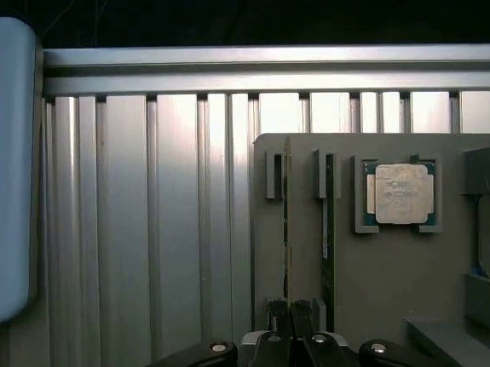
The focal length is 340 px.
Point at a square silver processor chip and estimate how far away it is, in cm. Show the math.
Location: (401, 193)
Endpoints: (368, 193), (433, 193)
Apparent size = 433 − 368 = 65 px
True size ≈ 4.8 cm
Depth = focal length × true size / apparent size = 340 × 4.8 / 65 = 25.1 cm
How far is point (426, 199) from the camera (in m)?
0.243
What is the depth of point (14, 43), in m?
0.230
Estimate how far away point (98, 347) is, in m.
0.260
